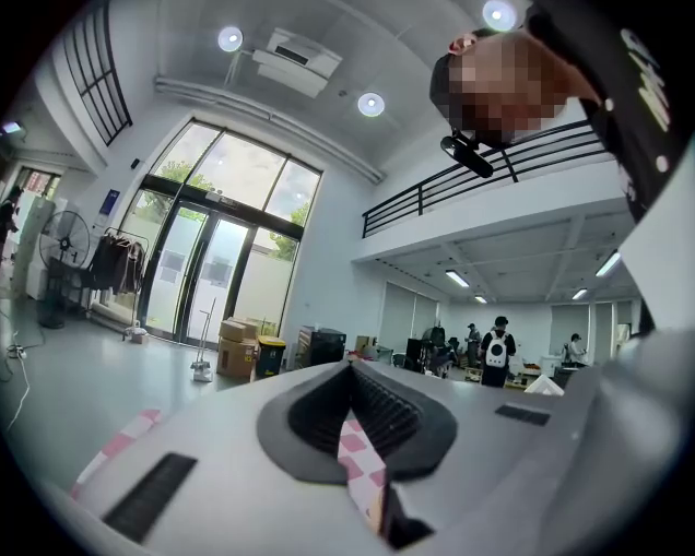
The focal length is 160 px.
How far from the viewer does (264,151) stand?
301.8cm

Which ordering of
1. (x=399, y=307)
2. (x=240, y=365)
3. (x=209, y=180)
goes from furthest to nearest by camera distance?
(x=399, y=307) → (x=209, y=180) → (x=240, y=365)

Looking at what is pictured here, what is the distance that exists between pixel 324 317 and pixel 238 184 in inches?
127.23

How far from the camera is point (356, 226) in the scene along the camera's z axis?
3.866 meters

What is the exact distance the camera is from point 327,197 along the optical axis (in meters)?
3.531

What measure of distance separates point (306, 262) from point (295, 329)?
4.238 ft

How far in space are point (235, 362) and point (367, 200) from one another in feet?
14.554

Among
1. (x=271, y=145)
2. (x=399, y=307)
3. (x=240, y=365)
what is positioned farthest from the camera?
(x=399, y=307)

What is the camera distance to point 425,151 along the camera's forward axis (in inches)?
112.09

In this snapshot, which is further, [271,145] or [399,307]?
[399,307]

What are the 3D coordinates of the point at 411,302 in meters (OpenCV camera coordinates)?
(2.012, 0.756, 4.971)

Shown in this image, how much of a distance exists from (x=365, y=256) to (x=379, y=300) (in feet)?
4.468

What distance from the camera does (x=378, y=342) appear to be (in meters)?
4.025

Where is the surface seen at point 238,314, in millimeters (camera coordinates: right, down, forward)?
(-1934, 639, 2588)

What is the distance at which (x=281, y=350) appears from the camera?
7.294ft

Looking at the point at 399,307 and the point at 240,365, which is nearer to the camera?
the point at 240,365

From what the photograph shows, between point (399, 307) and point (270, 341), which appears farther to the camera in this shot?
point (399, 307)

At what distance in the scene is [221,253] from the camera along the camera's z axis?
2.508 m

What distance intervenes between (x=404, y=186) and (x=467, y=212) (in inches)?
71.96

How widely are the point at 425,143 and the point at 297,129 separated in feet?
9.134

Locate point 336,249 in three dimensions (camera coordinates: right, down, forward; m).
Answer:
(-0.247, -0.615, 3.519)

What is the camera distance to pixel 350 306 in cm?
360.1

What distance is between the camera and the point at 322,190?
3.494m
